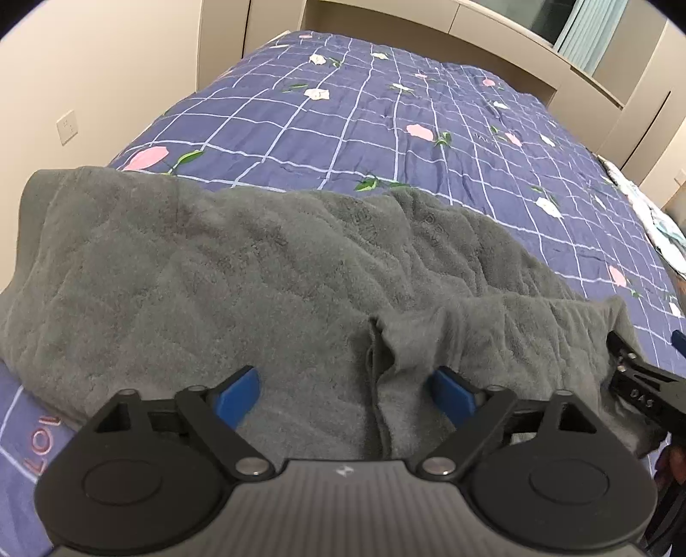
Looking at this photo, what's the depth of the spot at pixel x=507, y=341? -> That's 16.2 cm.
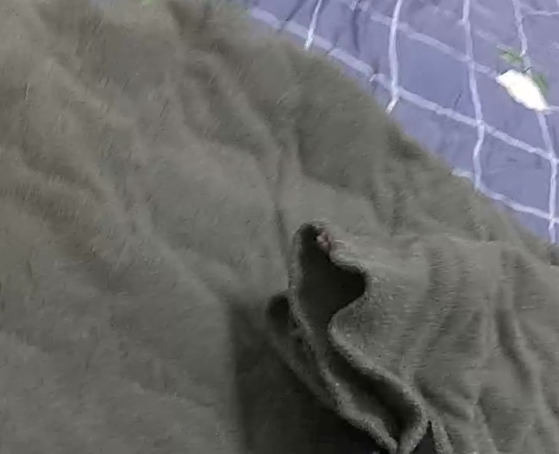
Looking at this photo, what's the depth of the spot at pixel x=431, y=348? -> That's 16.1 cm.
